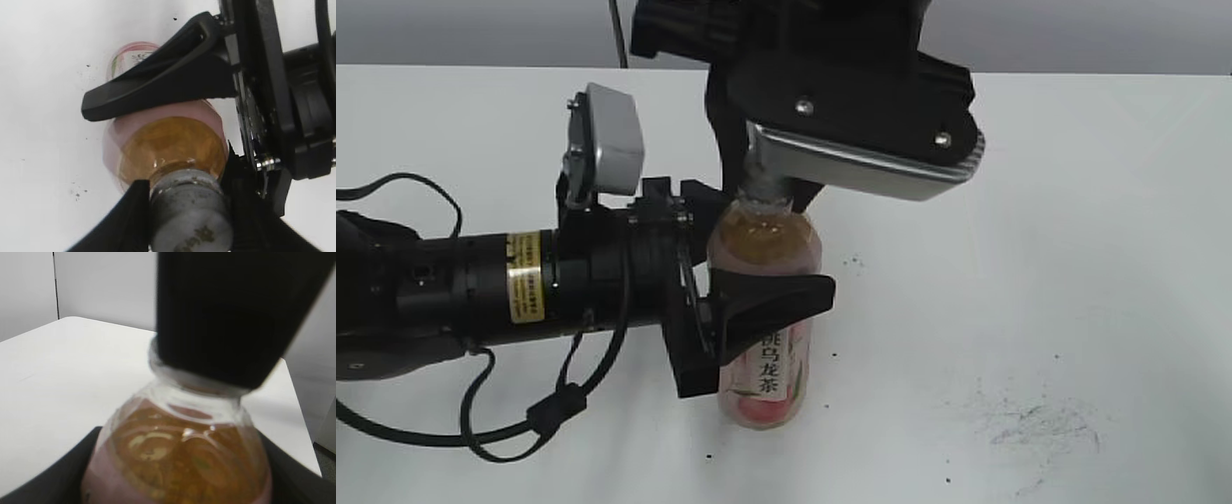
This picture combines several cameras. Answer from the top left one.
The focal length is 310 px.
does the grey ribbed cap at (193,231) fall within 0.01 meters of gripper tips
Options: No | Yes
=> No
